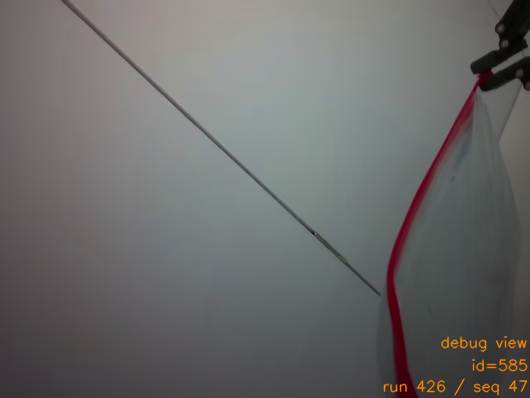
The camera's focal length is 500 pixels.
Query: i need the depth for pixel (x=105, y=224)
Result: Around 37.3cm
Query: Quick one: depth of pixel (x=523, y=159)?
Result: Around 59.4cm
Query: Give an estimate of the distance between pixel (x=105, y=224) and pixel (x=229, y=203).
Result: Around 10.6cm
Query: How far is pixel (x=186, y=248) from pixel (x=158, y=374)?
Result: Around 9.6cm
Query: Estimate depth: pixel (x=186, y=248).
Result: Around 40.5cm
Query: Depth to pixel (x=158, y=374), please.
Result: Around 38.2cm
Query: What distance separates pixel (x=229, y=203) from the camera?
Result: Around 42.9cm
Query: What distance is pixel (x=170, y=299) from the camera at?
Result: Around 39.5cm
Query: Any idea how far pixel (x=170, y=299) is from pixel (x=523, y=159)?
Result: Around 44.4cm
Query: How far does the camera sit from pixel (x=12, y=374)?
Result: Around 33.0cm
